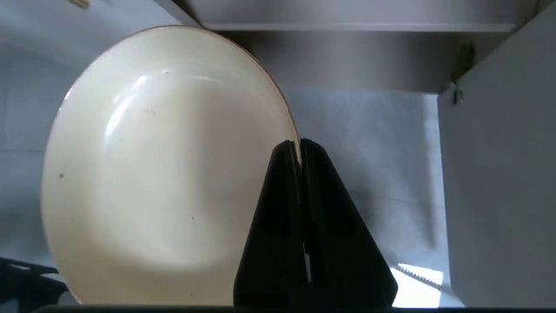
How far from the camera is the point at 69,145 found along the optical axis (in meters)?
0.169

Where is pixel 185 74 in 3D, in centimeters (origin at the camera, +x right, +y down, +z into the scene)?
(-5.5, -5.0, 17.2)

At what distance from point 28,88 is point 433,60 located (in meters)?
0.825

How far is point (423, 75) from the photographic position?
1.895 ft

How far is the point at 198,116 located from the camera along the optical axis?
17.5 centimetres

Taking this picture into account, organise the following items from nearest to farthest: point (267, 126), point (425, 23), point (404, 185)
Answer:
point (267, 126)
point (425, 23)
point (404, 185)

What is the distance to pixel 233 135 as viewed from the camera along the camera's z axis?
169mm

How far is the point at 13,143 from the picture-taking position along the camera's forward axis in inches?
22.86

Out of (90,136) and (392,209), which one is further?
(392,209)

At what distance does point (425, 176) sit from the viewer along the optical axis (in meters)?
0.707

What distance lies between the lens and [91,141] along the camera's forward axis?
0.577 feet

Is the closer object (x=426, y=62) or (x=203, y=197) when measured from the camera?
(x=203, y=197)

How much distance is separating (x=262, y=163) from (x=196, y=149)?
0.044 meters

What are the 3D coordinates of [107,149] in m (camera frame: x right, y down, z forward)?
(-0.108, -0.004, 0.180)

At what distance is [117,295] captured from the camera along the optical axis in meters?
0.152

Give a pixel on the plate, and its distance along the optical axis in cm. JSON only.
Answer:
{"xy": [165, 165], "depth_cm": 17.9}

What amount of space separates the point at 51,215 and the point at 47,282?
70.4 centimetres

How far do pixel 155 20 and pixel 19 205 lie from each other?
1.774 feet
